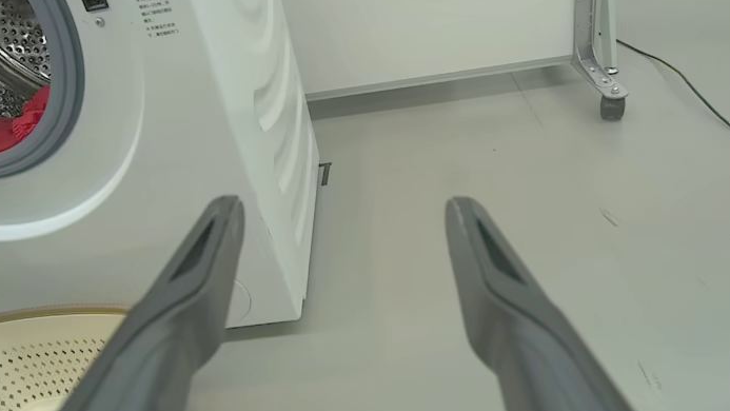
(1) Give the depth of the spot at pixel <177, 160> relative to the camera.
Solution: The depth is 50.4 cm.
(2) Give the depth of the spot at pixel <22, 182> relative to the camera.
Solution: The depth is 53.0 cm.
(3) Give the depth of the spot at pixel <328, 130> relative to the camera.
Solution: The depth is 108.1 cm.
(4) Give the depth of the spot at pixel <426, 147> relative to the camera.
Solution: The depth is 97.6 cm.
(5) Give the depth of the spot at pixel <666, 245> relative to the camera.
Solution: The depth is 68.7 cm.
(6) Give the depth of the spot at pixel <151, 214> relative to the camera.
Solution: The depth is 54.1 cm.
